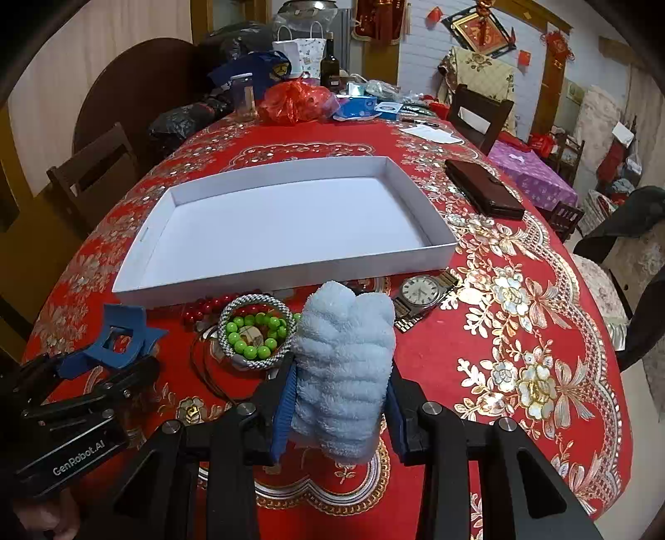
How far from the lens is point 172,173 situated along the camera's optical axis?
0.431m

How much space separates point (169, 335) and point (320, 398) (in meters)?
0.169

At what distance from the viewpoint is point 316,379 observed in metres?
0.104

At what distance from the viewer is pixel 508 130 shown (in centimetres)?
196.4

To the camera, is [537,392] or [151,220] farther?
[151,220]

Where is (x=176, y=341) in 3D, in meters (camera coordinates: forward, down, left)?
(0.189, 0.040, 0.136)

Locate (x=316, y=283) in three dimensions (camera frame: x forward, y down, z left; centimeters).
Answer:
(22.2, -1.0, 1.6)

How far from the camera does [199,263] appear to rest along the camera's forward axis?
24.4 cm

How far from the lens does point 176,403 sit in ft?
0.509

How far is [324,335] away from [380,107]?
33.35 inches

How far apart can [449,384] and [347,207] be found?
229 millimetres

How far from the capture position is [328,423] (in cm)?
9.3

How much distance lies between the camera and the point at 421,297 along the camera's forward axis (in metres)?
0.202

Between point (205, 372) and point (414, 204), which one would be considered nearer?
point (205, 372)

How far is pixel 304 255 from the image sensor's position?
24.7cm

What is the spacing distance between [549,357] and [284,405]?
23.8 cm

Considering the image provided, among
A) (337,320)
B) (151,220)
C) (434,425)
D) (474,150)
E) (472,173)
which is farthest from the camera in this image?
(474,150)

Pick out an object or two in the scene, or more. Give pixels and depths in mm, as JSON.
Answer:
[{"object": "white shallow box", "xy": [142, 265], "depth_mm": 238}, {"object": "jar", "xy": [241, 96], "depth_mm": 626}, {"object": "dark wallet", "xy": [482, 188], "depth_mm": 322}, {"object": "wristwatch", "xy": [419, 293], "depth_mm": 205}, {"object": "fluffy light-blue scrunchie", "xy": [344, 366], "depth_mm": 97}]
